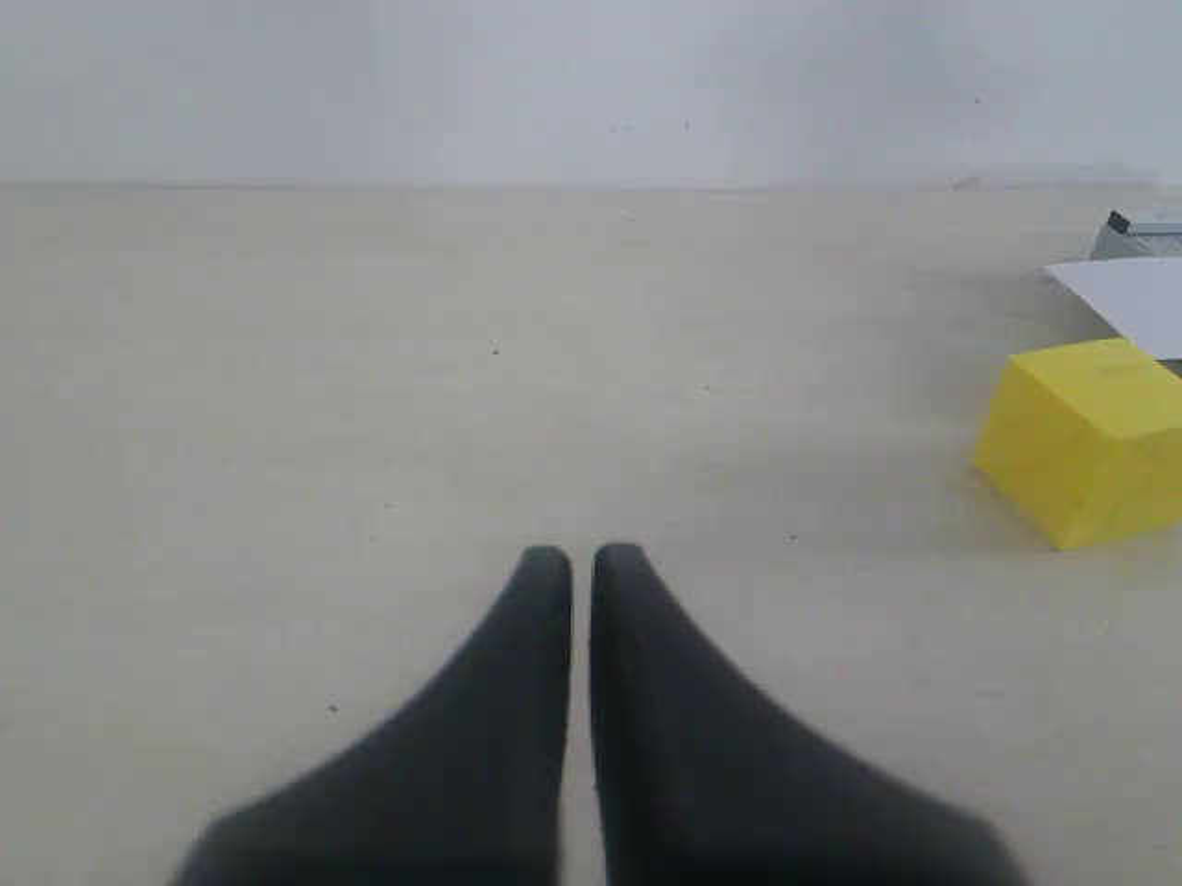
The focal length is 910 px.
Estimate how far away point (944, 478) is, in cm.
42.2
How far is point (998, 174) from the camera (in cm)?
70.1
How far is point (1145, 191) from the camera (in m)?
0.710
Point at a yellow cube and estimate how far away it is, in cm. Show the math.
Location: (1086, 440)
Endpoints: (1077, 344), (1077, 547)
Size in pixels = 547 − 344 = 203 px
Physical size ≈ 8.6 cm
Distance from the camera = focal length × physical size ÷ size in pixels = 910 × 8.6 ÷ 203 = 38.6 cm
